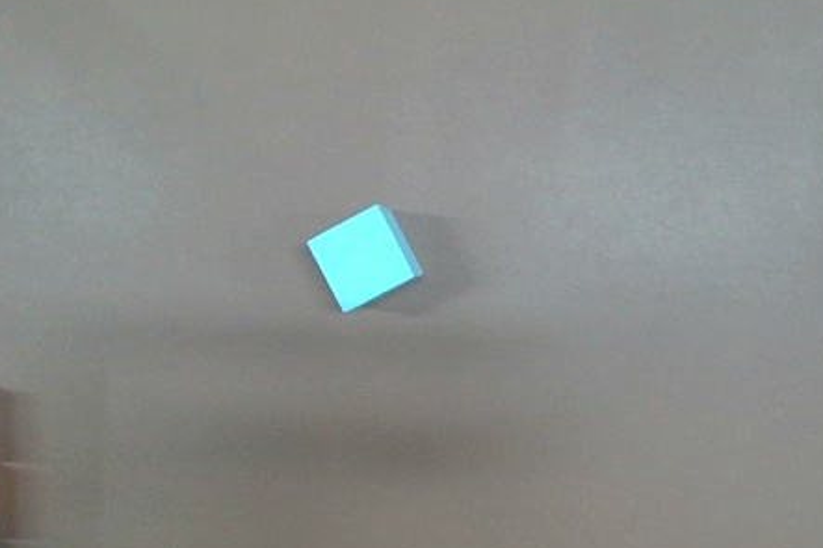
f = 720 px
A grasp on the blue block seen at (x=365, y=257) requires a jaw opening of about 6 cm.
Judging by eye, the blue block seen at (x=365, y=257) is 52 cm from the camera.
